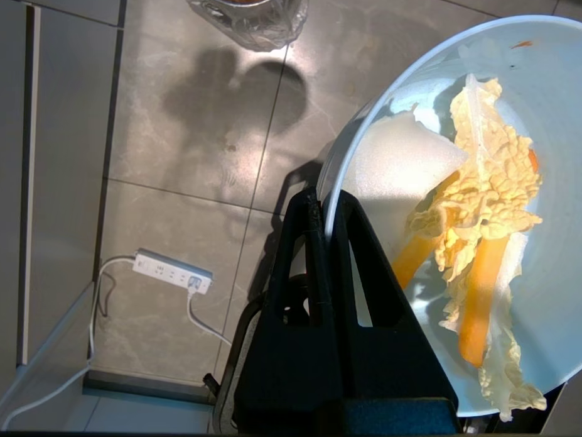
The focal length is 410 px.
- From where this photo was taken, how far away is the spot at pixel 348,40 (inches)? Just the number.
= 38.7
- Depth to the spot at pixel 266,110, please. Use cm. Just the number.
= 102.6
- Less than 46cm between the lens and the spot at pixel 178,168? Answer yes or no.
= No.
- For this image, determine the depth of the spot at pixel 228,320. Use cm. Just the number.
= 123.7
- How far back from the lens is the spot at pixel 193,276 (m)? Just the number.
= 1.142
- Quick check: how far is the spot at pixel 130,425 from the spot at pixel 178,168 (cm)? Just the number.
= 72.1
